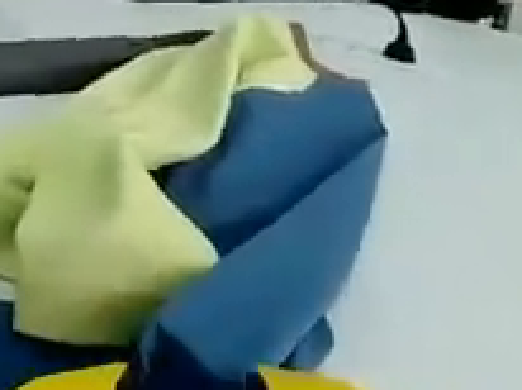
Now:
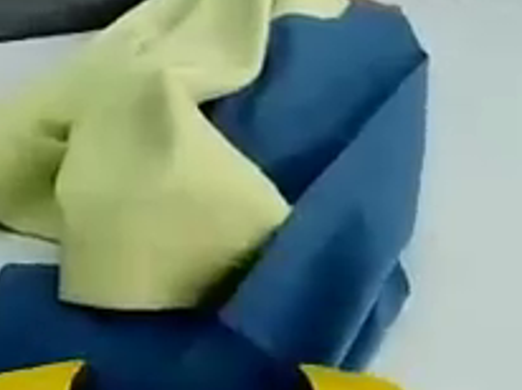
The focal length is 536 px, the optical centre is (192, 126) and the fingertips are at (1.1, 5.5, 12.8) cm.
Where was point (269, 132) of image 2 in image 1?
[219, 197]
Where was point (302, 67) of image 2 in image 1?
[259, 138]
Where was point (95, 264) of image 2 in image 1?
[45, 303]
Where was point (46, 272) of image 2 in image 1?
[3, 307]
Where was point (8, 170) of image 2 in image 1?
out of view
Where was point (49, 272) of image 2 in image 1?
[5, 307]
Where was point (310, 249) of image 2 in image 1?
[237, 302]
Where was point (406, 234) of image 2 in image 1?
[336, 292]
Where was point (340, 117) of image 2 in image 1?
[289, 185]
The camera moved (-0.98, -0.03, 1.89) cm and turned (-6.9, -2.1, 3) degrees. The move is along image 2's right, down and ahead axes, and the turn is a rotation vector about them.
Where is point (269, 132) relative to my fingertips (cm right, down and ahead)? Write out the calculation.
In image 1: (219, 197)
Lens distortion: small
With the camera's turn undone = (219, 197) rotated by (6.9, 2.1, -3) degrees = (240, 130)
Parallax in x = 240 - 269 = -29 px
Pixels from centre = 240 - 192 = 48 px
Depth = (focal length * move right - pixels from centre * move ahead) / parallax = (536 * (-0.98) - 48 * 1.89) / (-29) = (-525.28 - 90.72) / (-29) = -616 / (-29) = 21.2 cm
Right of the camera = (x - centre x) * depth / focal length = (269 - 192) * 21.2 / 536 = 3.0 cm
Down from the camera = (y - centre y) * depth / focal length = (132 - 126) * 21.2 / 536 = 0.2 cm
Offset = (right, down, depth) - fingertips = (3.0, 0.2, 21.2) - (1.1, 5.5, 12.8) = (1.9, -5.3, 8.4) cm
Between the fingers? no
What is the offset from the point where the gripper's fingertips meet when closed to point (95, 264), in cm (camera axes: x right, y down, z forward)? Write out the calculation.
In image 1: (45, 303)
Lens distortion: too large to triangulate
Depth: about 13.3 cm
Right of the camera: about -2.5 cm
Down from the camera: about 3.6 cm
Offset = (right, down, depth) - fingertips = (-2.5, 3.6, 13.3) - (1.1, 5.5, 12.8) = (-3.6, -1.9, 0.5) cm
Between the fingers? no
